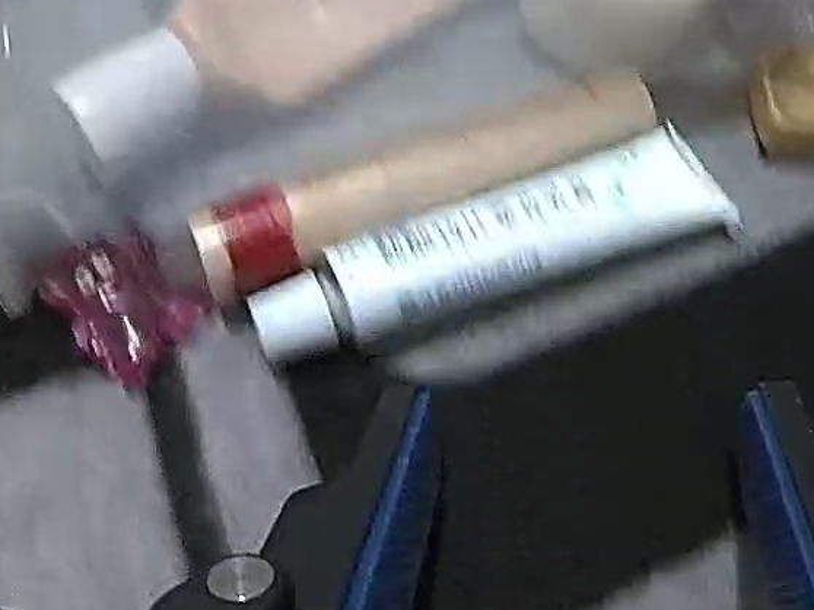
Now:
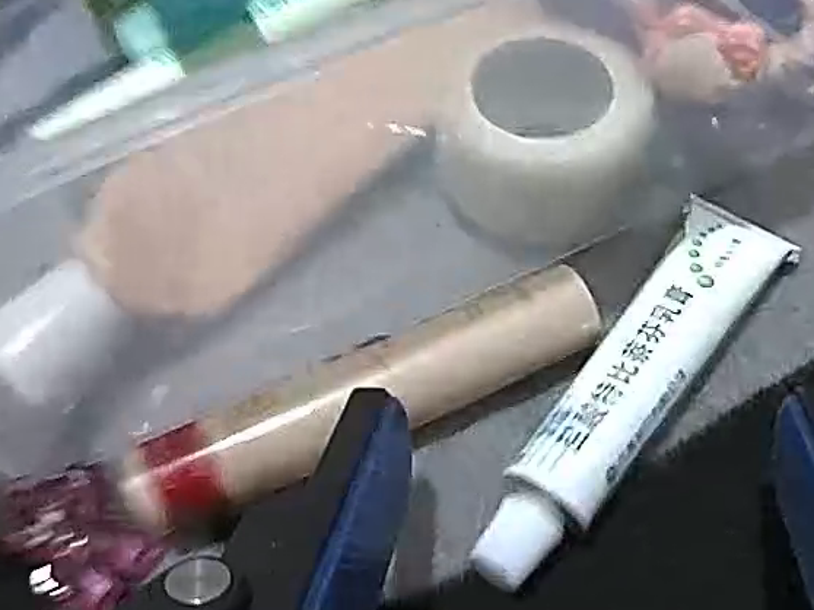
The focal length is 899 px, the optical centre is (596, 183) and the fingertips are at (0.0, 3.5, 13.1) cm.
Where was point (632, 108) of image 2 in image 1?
out of view
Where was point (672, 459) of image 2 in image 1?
[717, 281]
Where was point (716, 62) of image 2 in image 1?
out of view
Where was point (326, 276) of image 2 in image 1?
[403, 88]
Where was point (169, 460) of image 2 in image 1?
[238, 217]
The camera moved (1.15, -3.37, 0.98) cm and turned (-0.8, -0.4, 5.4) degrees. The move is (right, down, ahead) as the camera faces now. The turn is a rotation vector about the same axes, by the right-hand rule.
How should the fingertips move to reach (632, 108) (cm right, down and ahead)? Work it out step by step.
In image 1: out of view, so can't triangulate
Estimated depth ≈ 14.2 cm
Right of the camera = (x - centre x) · depth / focal length = (632 - 596) · 14.2 / 899 = 0.6 cm
Down from the camera = (y - centre y) · depth / focal length = (108 - 183) · 14.2 / 899 = -1.2 cm
Offset = (right, down, depth) - fingertips = (0.6, -1.2, 14.2) - (0.0, 3.5, 13.1) = (0.6, -4.7, 1.1) cm
Between the fingers? no
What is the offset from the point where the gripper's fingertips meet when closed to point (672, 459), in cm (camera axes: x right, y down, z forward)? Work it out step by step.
In image 1: (717, 281)
Lens distortion: small
Without the rotation = (717, 281) rotated by (0.8, 0.4, -5.4) degrees = (731, 256)
Shift in y = 256 - 459 = -203 px
Pixels from centre = 256 - 183 = 73 px
Depth = (focal length · move down - pixels from centre · move ahead) / shift = (899 · (-3.37) - 73 · 0.98) / (-203) = (-3029.63 - 71.54) / (-203) = -3101.17 / (-203) = 15.3 cm
Right of the camera ≈ 1.3 cm
Down from the camera ≈ 4.9 cm
Offset = (right, down, depth) - fingertips = (1.3, 4.9, 15.3) - (0.0, 3.5, 13.1) = (1.3, 1.4, 2.2) cm
Between the fingers? no
